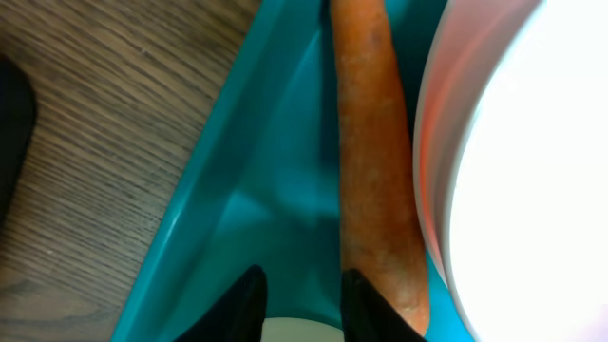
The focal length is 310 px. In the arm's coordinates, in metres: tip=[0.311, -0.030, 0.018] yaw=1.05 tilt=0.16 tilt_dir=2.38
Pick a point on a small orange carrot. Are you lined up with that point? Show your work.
Small orange carrot: at (383, 242)
Where the gripper would land: (300, 241)
Gap right in the picture ≈ 0.024 m
Gap up in the picture ≈ 0.015 m
Picture right, in the arm's axes = (cos(yaw), sin(yaw)) = (cos(1.05), sin(1.05)) = (0.498, 0.867)
Picture up, in the arm's axes = (-sin(yaw), cos(yaw)) = (-0.867, 0.498)
Move = gap right * picture right + gap up * picture up = 0.024 * (0.498, 0.867) + 0.015 * (-0.867, 0.498) = (-0.001, 0.028) m
Target = tip + move = (0.311, -0.030) + (-0.001, 0.028) = (0.310, -0.002) m
Length of the move = sqrt((-0.001)^2 + 0.028^2) = 0.028 m
Lined up (within 0.02 m)? 0.028 >= 0.02, so no
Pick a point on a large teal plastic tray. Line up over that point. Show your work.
Large teal plastic tray: at (252, 214)
Where the gripper would land: (300, 241)
Gap right in the picture ≈ -0.018 m
Gap up in the picture ≈ 0.012 m
Picture right, in the arm's axes = (cos(yaw), sin(yaw)) = (cos(1.05), sin(1.05)) = (0.498, 0.867)
Picture up, in the arm's axes = (-sin(yaw), cos(yaw)) = (-0.867, 0.498)
Move = gap right * picture right + gap up * picture up = -0.018 * (0.498, 0.867) + 0.012 * (-0.867, 0.498) = (-0.019, -0.010) m
Target = tip + move = (0.311, -0.030) + (-0.019, -0.010) = (0.292, -0.040) m
Length of the move = sqrt((-0.019)^2 + (-0.010)^2) = 0.021 m
Lined up to begin with (within 0.02 m)? 0.021 >= 0.02, so no
